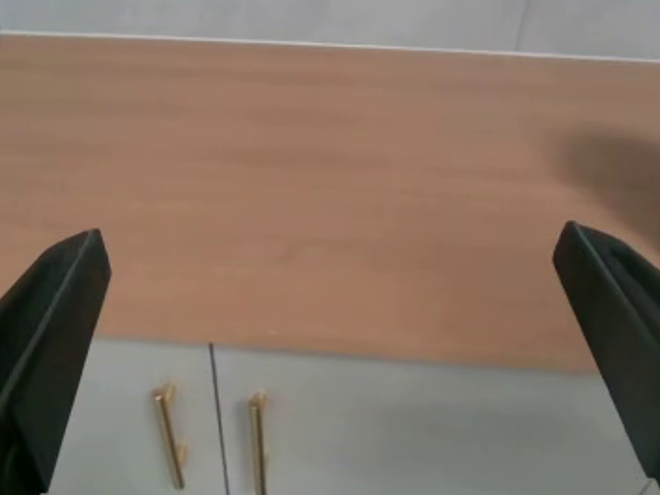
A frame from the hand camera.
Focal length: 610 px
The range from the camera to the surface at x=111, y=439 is fifty-seven centimetres.
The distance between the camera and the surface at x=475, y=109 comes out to seventy-seven centimetres.
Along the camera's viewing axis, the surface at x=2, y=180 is fifty-nine centimetres out.
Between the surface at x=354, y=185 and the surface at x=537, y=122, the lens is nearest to the surface at x=354, y=185.
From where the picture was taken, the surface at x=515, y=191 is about sixty-two centimetres away.
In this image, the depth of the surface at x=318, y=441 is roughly fifty-six centimetres.
